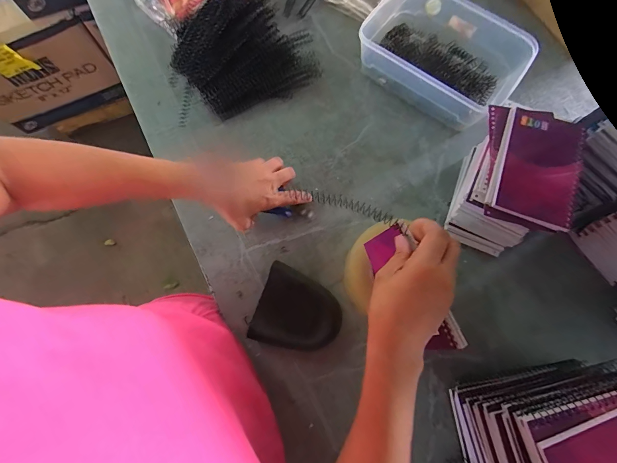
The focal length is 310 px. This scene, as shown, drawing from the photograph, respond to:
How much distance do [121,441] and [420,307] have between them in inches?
8.23

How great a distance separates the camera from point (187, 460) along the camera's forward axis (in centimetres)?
18.0

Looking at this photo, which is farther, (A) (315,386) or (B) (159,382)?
(A) (315,386)

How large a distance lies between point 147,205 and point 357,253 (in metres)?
1.153

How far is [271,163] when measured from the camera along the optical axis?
40.9 centimetres

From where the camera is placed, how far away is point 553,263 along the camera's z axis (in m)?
0.438

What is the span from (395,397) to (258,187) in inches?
10.37

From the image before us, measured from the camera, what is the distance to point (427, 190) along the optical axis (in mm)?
462

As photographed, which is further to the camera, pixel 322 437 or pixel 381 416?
pixel 322 437

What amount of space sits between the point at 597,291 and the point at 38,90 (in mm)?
1712

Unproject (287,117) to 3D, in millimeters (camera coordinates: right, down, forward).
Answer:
(-33, -179, 485)

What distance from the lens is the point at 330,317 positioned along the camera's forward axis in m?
0.388

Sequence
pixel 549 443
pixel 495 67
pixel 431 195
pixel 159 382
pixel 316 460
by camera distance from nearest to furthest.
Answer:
pixel 159 382, pixel 549 443, pixel 316 460, pixel 431 195, pixel 495 67

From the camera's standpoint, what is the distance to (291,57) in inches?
19.24

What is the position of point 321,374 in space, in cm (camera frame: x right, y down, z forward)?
(1.7, 18.2, 39.2)

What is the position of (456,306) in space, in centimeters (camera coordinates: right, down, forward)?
(19.9, 10.1, 41.6)

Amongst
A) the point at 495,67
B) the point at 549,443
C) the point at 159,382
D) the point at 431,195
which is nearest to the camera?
the point at 159,382

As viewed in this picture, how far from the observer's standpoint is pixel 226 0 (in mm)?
466

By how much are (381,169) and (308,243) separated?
16.1 cm

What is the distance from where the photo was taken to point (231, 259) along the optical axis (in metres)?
0.429

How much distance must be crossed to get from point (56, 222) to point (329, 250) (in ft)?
4.741

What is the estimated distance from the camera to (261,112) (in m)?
0.484
